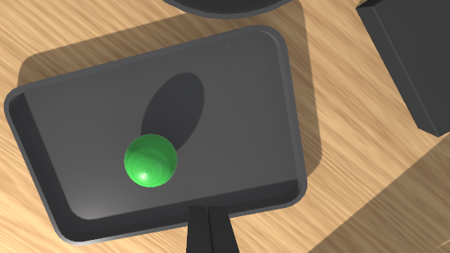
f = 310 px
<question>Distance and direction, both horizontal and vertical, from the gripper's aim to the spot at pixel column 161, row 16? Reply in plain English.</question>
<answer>Correction is 29 millimeters to the left and 82 millimeters up.</answer>
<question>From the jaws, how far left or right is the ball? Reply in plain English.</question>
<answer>35 millimeters to the left, roughly.</answer>
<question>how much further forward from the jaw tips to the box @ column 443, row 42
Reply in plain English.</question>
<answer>The box @ column 443, row 42: 112 millimeters.</answer>
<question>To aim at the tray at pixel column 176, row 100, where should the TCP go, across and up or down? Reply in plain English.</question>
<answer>The move is 17 millimeters to the left and 16 millimeters up.</answer>
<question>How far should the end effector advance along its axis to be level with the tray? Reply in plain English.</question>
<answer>Around 138 millimeters to go.</answer>
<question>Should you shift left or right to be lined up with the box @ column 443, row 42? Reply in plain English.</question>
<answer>Easy: right.</answer>
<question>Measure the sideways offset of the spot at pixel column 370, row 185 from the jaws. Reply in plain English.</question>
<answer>About 156 millimeters to the right, I think.</answer>
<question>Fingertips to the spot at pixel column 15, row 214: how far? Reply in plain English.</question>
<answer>249 millimeters in a straight line.</answer>
